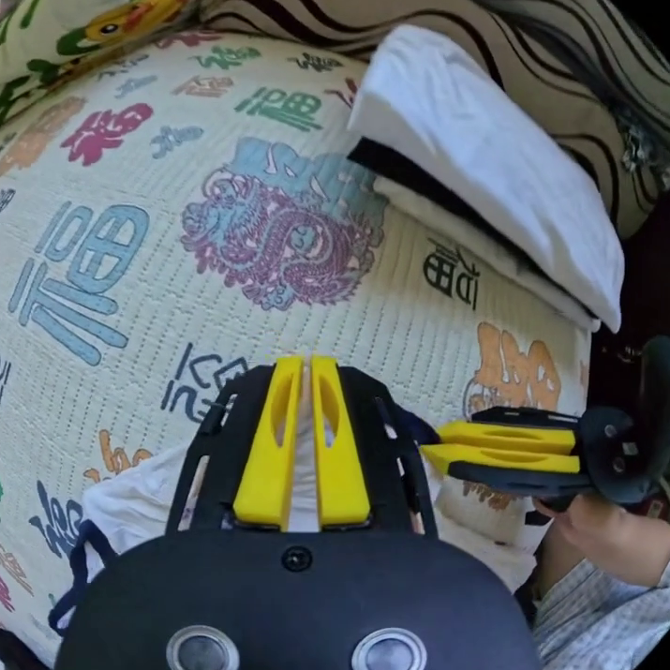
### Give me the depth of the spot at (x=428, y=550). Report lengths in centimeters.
4.6

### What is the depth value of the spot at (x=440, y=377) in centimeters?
23.7

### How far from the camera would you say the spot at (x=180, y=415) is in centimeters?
17.4

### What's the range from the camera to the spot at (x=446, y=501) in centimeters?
21.7

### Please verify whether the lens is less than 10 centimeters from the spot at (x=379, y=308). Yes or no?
No.

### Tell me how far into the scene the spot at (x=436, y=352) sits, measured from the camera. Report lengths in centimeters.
24.1

